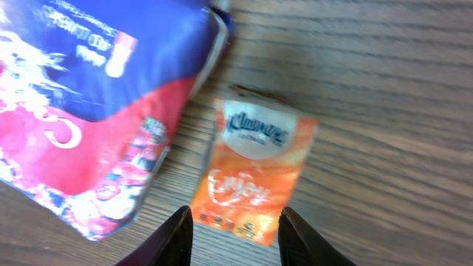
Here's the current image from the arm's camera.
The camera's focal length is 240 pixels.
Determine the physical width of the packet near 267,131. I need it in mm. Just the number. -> 44
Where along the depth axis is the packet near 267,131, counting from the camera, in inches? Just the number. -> 4.3
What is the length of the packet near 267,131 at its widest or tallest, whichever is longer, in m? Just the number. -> 0.072
